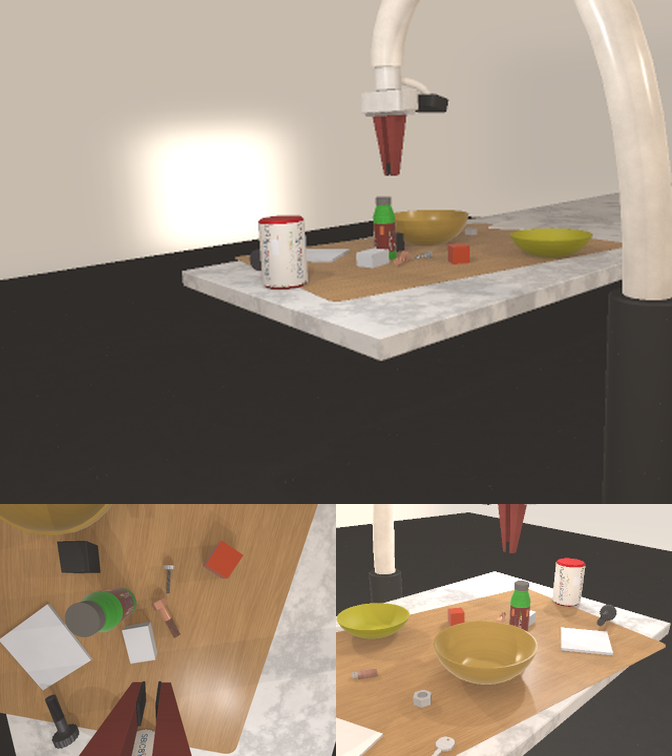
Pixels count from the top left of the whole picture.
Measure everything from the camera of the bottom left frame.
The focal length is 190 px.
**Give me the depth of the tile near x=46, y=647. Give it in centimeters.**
Around 29.1cm.

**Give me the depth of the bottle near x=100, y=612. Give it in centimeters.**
Around 16.3cm.

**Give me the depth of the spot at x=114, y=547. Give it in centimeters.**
Around 25.2cm.

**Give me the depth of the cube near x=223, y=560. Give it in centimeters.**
Around 22.0cm.

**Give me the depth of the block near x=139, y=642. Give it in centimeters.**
Around 26.0cm.

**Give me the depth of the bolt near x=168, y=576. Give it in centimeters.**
Around 25.0cm.

